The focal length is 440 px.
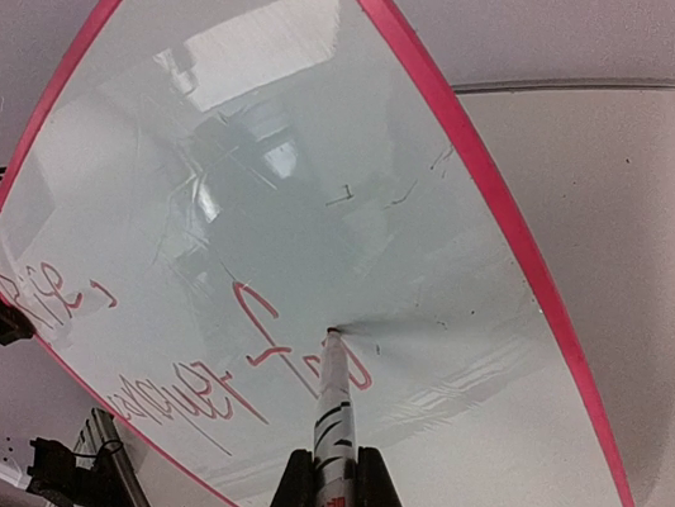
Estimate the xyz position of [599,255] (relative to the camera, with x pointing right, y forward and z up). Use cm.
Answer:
(22.2, 32.4, -0.2)

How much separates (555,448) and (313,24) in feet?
0.573

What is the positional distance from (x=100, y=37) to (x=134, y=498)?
65.0 centimetres

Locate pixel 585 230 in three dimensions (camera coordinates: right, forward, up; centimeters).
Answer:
(22.0, 34.4, 2.0)

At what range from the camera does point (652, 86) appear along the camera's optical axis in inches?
14.31

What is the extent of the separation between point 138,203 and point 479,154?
108 mm

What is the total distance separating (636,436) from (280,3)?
326 millimetres

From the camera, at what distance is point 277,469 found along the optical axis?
0.225m

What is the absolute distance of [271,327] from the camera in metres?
0.153

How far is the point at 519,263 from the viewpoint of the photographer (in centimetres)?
11.0

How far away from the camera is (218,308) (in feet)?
0.511

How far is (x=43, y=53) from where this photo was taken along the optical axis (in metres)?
0.553

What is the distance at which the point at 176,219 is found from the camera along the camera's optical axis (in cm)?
13.6

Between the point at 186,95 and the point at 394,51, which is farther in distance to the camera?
the point at 186,95

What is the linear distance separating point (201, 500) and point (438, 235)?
1.673 ft

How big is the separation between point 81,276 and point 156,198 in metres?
0.075

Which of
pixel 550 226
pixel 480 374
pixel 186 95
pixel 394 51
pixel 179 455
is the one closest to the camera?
pixel 394 51

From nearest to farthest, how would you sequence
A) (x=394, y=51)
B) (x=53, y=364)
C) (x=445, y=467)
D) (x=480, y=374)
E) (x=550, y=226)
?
(x=394, y=51)
(x=480, y=374)
(x=445, y=467)
(x=550, y=226)
(x=53, y=364)

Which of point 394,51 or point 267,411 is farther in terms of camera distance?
point 267,411

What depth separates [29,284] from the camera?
7.66 inches

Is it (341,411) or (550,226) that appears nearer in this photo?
(341,411)

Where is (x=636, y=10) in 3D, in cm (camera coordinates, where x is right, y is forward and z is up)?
(29.8, 31.5, 23.9)

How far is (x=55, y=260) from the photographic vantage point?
0.569 feet
